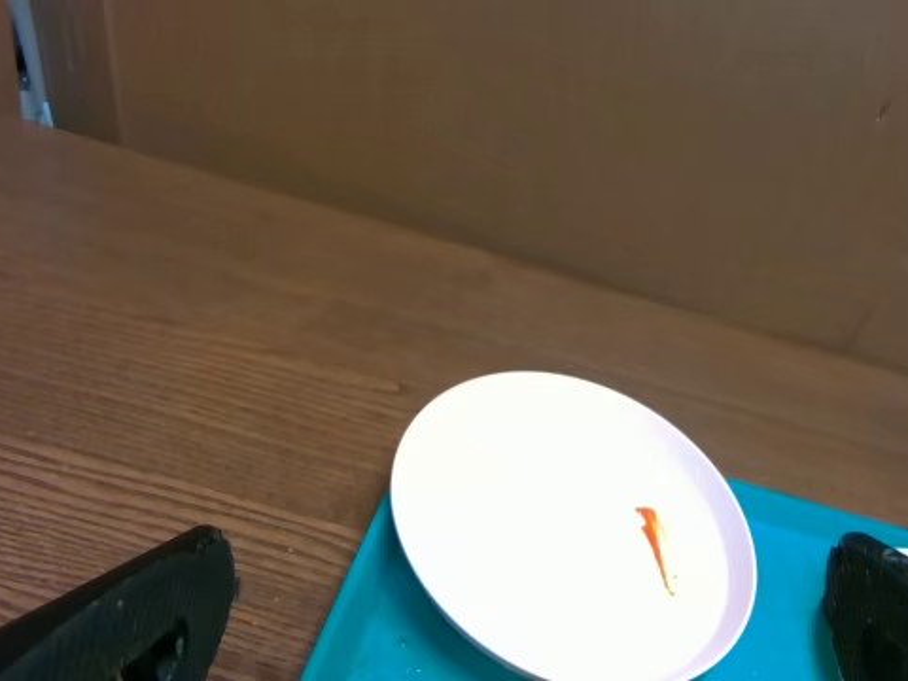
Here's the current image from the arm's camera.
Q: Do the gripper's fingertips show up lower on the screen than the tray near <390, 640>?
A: No.
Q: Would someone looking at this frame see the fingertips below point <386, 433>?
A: Yes.
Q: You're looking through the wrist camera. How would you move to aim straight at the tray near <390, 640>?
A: 56 millimetres left / 143 millimetres down.
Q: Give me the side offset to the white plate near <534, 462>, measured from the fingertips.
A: 2 millimetres right.
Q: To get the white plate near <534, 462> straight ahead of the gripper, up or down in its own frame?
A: Down.
